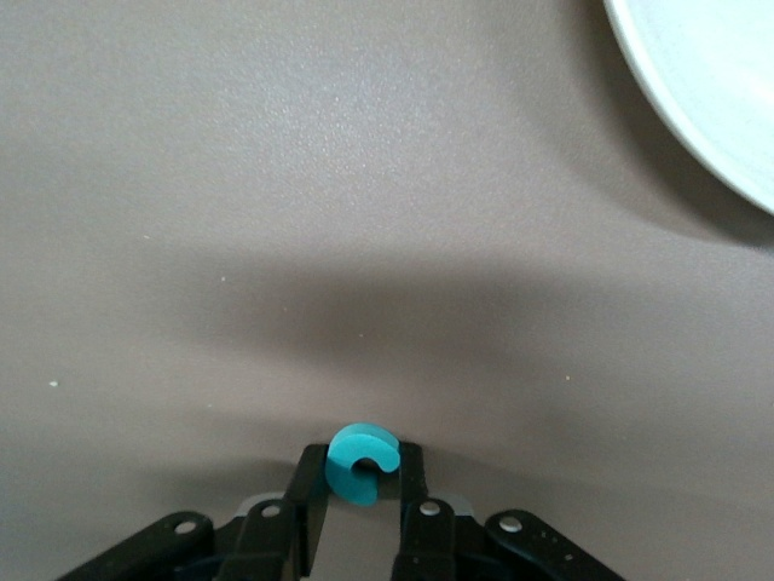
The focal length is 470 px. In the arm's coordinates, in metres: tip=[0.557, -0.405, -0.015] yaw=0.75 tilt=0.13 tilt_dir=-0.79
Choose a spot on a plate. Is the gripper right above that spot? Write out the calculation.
Plate: at (699, 55)
Where the gripper would land: (361, 473)
Gap right in the image ≈ 0.101 m
Gap up in the image ≈ 0.133 m
Image right, in the arm's axes = (cos(yaw), sin(yaw)) = (cos(0.75), sin(0.75)) = (0.732, 0.682)
Image up, in the arm's axes = (-sin(yaw), cos(yaw)) = (-0.682, 0.732)
Move = gap right × image right + gap up × image up = 0.101 × (0.732, 0.682) + 0.133 × (-0.682, 0.732) = (-0.017, 0.166) m
Target = tip + move = (0.557, -0.405) + (-0.017, 0.166) = (0.540, -0.239) m
Distance to move = √((-0.017)² + 0.166²) = 0.167 m
Lined up (within 0.02 m)? 0.167 ≥ 0.02, so no
